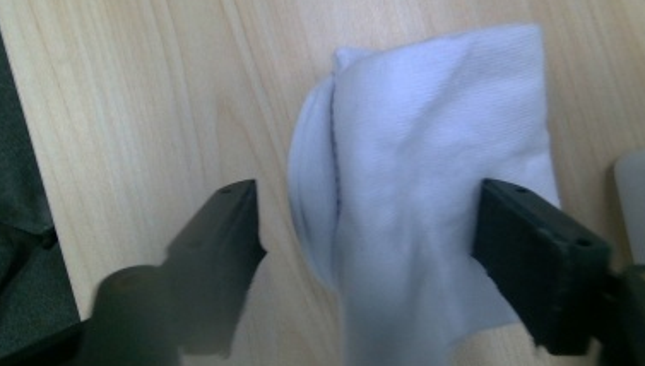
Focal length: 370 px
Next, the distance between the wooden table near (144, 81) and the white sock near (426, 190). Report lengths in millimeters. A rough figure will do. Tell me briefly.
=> 109 mm or so.
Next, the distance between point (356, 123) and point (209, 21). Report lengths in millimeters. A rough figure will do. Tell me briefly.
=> 84 mm or so.
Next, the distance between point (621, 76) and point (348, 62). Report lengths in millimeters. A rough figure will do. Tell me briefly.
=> 99 mm or so.
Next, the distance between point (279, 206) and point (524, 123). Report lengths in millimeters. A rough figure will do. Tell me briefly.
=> 82 mm or so.
